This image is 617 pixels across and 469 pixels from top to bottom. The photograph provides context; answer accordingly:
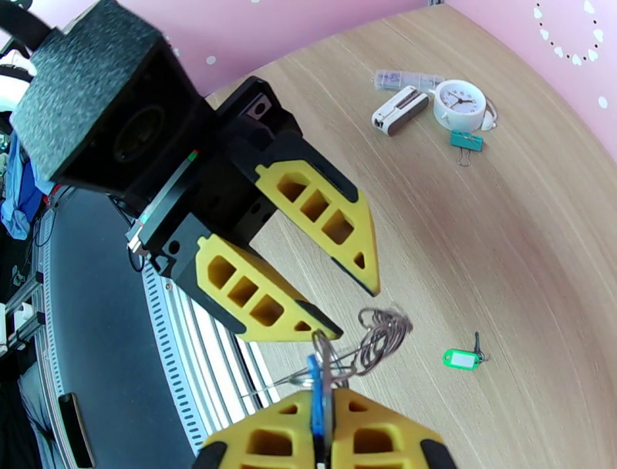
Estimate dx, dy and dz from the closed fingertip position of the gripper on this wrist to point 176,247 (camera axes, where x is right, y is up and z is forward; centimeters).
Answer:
(-6.4, 4.7, 4.0)

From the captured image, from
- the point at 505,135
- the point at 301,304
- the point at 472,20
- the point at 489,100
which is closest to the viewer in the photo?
the point at 301,304

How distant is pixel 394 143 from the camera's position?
18.83 inches

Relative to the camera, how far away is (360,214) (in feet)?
0.396

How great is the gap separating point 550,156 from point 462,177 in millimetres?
181

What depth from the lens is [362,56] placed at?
56.5 centimetres

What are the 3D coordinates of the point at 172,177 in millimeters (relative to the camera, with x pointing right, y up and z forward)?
(-63, 28, 127)

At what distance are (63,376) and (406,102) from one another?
2.781 feet

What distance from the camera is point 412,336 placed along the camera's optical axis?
1.246ft

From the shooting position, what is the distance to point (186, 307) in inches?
17.91

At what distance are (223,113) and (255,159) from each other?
0.032 meters

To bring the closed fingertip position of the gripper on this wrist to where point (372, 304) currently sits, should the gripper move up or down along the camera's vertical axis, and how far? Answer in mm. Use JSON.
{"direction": "down", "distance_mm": 29}

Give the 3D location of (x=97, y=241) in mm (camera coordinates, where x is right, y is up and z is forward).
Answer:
(-458, 2, 546)

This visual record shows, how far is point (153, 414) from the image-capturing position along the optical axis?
0.400 m

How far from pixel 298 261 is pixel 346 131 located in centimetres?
22.6

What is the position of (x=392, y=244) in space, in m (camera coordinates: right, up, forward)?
(0.097, -0.003, 0.425)

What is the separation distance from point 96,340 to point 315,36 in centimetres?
81.4

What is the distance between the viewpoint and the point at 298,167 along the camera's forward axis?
11.9cm

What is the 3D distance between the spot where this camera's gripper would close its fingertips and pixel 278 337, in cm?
3.8

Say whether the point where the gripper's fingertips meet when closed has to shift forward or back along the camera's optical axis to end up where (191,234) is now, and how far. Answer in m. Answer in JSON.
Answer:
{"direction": "forward", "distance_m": 0.034}

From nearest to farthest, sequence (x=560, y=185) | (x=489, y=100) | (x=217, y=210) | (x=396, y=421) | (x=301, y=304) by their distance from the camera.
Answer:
(x=396, y=421), (x=301, y=304), (x=217, y=210), (x=560, y=185), (x=489, y=100)

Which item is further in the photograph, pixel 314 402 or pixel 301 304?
pixel 301 304

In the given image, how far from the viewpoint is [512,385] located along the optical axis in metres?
0.326

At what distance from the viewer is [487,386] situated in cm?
33.4

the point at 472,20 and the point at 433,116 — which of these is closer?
the point at 433,116

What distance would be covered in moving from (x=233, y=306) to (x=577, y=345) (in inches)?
17.83
